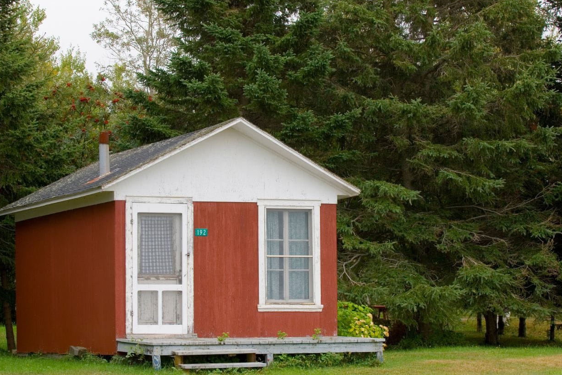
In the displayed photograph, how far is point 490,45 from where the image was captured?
72.2ft

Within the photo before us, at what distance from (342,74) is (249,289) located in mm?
9731

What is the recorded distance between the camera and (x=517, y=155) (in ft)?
68.8

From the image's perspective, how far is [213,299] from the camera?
14.6m

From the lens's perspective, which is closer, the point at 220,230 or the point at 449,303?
the point at 220,230

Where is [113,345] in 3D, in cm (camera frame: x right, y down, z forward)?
(-267, 253, 1397)

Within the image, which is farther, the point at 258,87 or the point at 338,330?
the point at 258,87

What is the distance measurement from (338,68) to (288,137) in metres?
2.54

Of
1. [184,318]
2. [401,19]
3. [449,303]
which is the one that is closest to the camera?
[184,318]

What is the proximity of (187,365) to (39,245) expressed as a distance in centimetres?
539

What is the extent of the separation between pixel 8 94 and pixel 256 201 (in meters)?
6.02

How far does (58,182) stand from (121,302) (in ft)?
15.9

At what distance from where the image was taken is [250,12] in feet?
72.7

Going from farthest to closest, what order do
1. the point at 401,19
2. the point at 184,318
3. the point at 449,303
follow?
the point at 401,19 > the point at 449,303 > the point at 184,318

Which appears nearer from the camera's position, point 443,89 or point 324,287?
point 324,287

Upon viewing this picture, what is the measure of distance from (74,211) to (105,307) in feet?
7.05

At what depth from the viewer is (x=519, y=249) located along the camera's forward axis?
21888 millimetres

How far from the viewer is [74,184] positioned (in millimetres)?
16210

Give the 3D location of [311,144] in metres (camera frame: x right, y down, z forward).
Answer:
(0.75, -1.08, 21.96)

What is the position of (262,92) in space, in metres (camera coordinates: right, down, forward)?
(-0.43, -2.23, 20.64)

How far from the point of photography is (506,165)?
22057 millimetres

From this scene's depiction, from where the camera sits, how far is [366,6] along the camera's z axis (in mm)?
22213

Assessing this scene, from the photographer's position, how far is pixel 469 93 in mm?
19851
